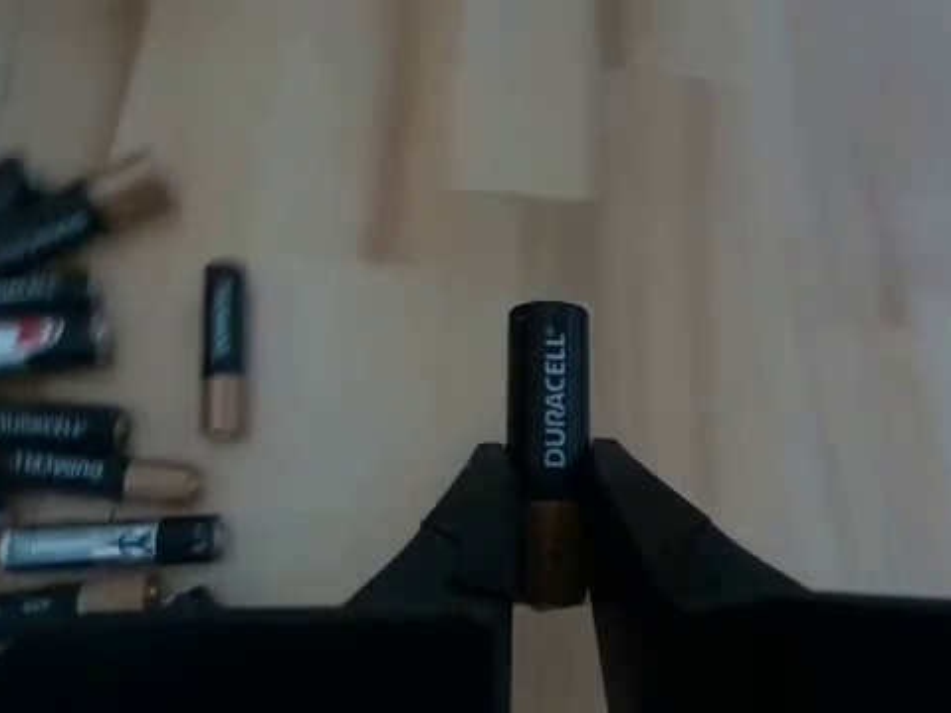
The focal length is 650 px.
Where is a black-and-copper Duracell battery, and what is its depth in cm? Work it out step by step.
Location: (549, 325)
Edge pixels: (548, 302), (548, 607)
Apparent span = 607 - 302 = 305 px
Physical span ~ 4.5 cm
Depth = focal length * physical span / apparent span = 650 * 4.5 / 305 = 9.6 cm
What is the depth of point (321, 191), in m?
0.178
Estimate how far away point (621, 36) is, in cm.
21.0
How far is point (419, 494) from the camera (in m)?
0.155
